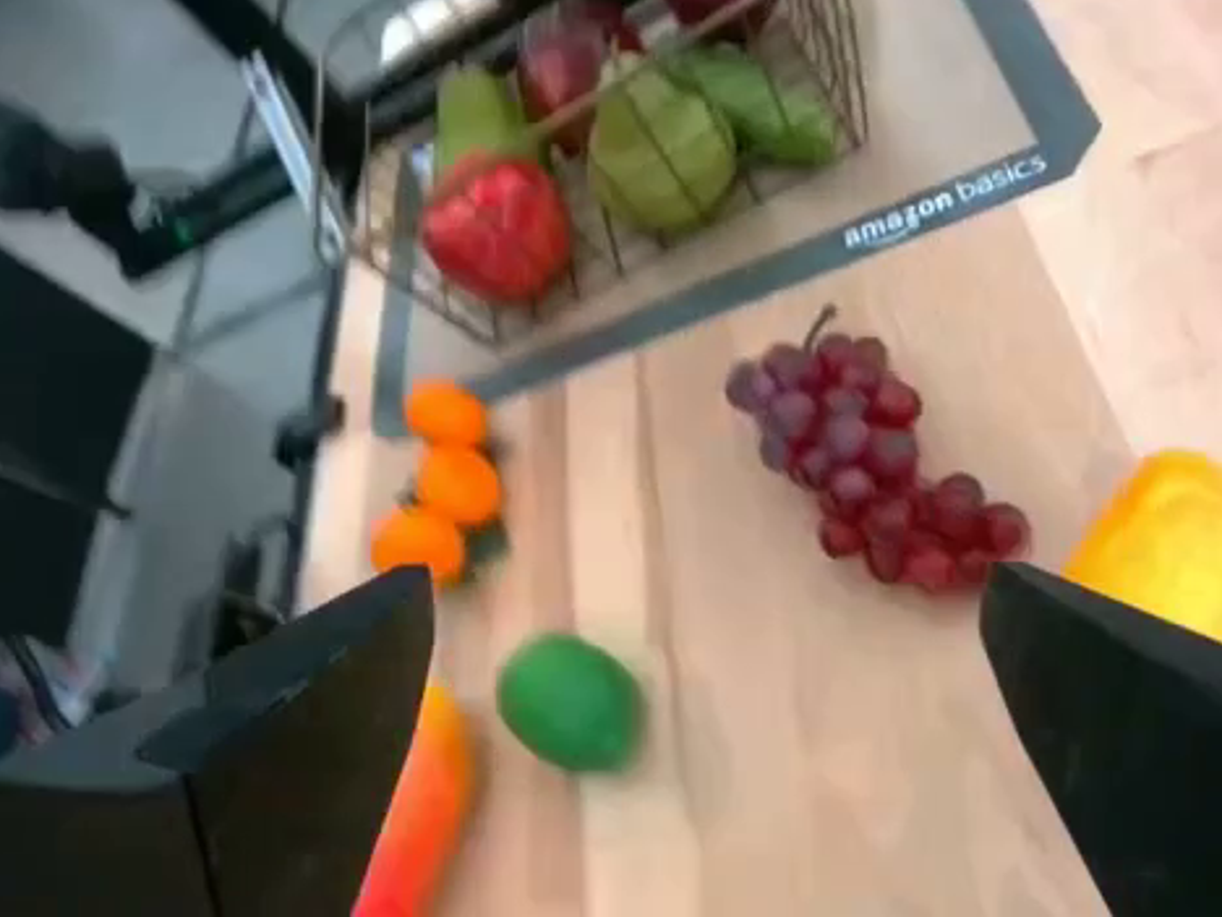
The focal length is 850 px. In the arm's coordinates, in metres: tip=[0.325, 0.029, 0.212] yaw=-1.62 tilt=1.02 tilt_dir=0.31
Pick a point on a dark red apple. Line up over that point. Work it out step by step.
Dark red apple: at (573, 37)
Where the gripper would land: (994, 828)
Error right in the picture ≈ -0.118 m
Error up in the picture ≈ 0.403 m
Picture right, in the arm's axes = (cos(yaw), sin(yaw)) = (cos(-1.62), sin(-1.62)) = (-0.049, -0.999)
Picture up, in the arm's axes = (-sin(yaw), cos(yaw)) = (0.999, -0.049)
Move = error right * picture right + error up * picture up = -0.118 * (-0.049, -0.999) + 0.403 * (0.999, -0.049) = (0.408, 0.098) m
Goal = tip + move = (0.325, 0.029) + (0.408, 0.098) = (0.733, 0.127) m
Length of the move = sqrt(0.408^2 + 0.098^2) = 0.420 m
Lined up before the move (within 0.02 m)? 0.420 >= 0.02, so no
